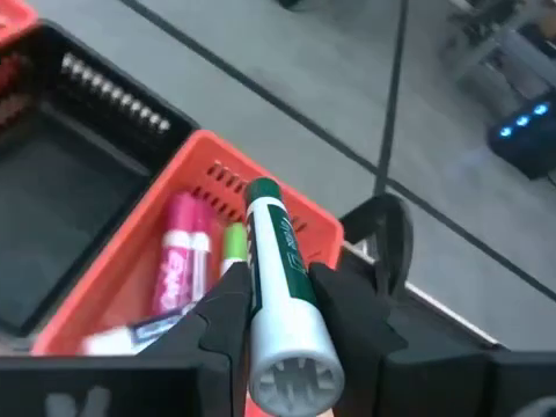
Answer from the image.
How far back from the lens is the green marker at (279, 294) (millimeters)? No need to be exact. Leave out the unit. 85
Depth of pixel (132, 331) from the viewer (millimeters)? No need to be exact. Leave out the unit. 162
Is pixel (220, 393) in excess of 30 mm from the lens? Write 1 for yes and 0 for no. 1
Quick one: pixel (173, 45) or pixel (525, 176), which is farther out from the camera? pixel (525, 176)
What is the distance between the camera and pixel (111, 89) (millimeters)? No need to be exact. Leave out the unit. 225
